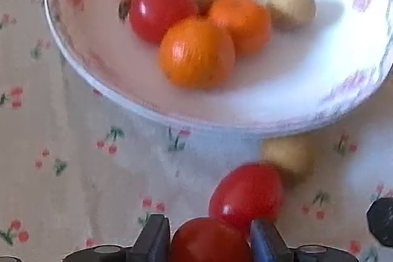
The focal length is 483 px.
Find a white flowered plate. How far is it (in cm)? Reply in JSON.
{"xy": [339, 108], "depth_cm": 20.6}
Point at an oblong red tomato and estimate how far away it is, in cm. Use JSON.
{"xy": [248, 197], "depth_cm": 19.2}
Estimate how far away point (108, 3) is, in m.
0.253
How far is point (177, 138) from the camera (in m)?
0.228
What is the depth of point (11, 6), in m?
0.260
